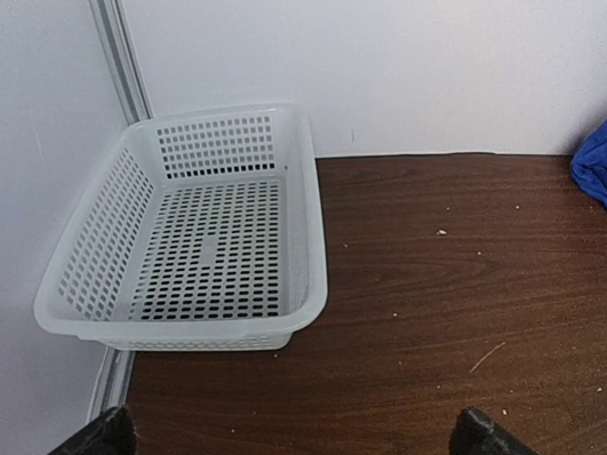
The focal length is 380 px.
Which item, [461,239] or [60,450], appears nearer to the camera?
[60,450]

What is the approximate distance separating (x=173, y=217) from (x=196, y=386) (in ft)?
0.821

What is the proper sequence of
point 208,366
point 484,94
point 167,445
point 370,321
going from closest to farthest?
point 167,445 → point 208,366 → point 370,321 → point 484,94

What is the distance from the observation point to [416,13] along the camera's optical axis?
0.444 meters

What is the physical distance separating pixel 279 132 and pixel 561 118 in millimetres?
480

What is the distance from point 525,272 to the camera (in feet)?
1.358

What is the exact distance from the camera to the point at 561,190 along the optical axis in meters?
0.520

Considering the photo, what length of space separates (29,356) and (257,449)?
226mm

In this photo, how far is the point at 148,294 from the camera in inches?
16.36

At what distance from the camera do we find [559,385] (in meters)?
0.310

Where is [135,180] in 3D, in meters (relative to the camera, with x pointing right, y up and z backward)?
(-0.233, 0.067, -0.498)

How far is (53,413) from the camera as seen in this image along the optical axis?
11.48 inches

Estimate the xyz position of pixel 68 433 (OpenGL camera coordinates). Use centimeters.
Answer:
(-24.2, -21.3, -30.6)

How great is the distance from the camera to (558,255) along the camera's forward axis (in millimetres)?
429

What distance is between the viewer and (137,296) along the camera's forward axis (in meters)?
0.414

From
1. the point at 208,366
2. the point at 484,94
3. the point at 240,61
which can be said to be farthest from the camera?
the point at 484,94

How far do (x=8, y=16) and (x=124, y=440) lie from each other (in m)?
0.369

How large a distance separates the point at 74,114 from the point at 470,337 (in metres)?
0.500

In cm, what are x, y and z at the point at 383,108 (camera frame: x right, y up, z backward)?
(11.9, 17.6, -54.3)

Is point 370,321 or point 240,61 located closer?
point 370,321

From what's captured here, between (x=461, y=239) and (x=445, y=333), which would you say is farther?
(x=461, y=239)

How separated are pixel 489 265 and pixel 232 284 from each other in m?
0.304

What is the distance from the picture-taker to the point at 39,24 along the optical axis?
0.955ft
